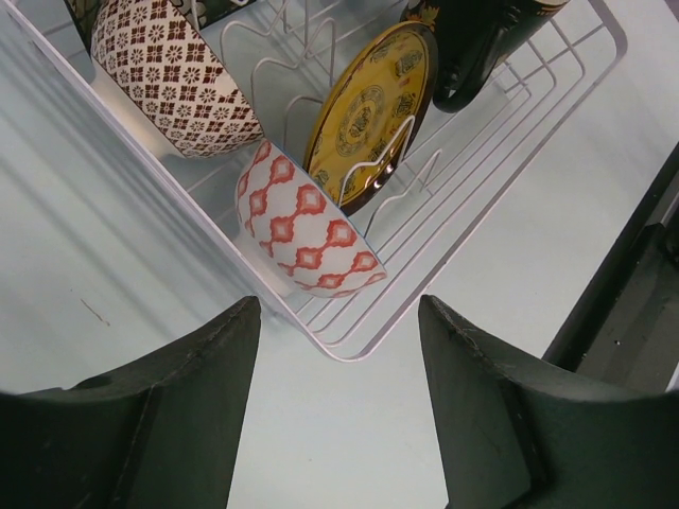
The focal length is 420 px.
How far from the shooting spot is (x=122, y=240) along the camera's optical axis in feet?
0.944

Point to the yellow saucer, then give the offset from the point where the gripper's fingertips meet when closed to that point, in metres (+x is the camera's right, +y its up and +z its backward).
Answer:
(371, 106), offset (0.022, 0.126, -0.149)

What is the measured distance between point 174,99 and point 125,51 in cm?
3.1

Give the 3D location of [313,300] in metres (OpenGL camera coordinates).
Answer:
(-0.025, -0.036, -0.333)

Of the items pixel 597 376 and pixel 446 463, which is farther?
pixel 597 376

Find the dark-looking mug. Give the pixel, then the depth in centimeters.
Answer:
(477, 54), 32.9 centimeters

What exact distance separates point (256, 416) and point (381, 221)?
0.629ft

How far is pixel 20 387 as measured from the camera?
251 mm

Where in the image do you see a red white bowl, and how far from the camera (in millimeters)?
(309, 227), 216 millimeters

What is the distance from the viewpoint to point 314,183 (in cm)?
21.2

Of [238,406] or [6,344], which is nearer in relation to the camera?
[238,406]

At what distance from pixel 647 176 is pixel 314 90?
1.529 feet

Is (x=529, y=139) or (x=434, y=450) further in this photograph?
(x=529, y=139)

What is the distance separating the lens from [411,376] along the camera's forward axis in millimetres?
356

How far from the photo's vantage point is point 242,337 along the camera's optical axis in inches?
4.91

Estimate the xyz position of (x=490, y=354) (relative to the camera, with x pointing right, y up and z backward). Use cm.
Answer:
(3.2, -2.1, -9.0)

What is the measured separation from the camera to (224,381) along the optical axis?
10.6 centimetres

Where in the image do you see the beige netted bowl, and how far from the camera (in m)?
[171,74], 0.210 m

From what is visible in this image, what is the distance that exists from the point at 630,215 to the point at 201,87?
0.529m

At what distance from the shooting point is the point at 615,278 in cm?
48.4

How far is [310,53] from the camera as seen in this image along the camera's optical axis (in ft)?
1.215
